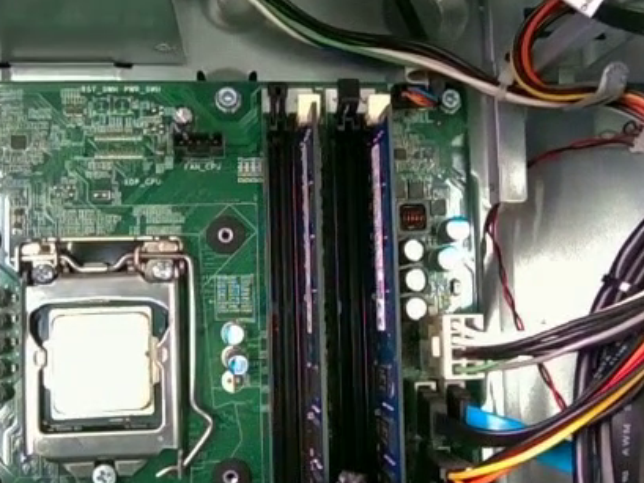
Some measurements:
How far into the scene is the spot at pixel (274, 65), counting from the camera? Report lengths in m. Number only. 0.21
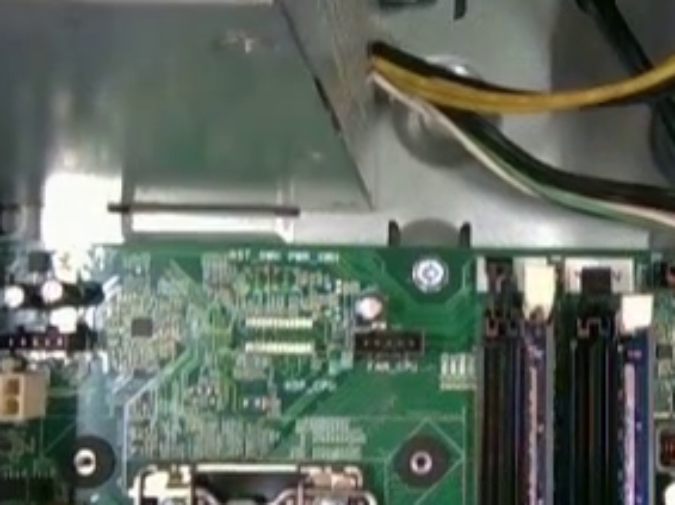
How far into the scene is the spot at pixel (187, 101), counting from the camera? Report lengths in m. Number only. 0.12
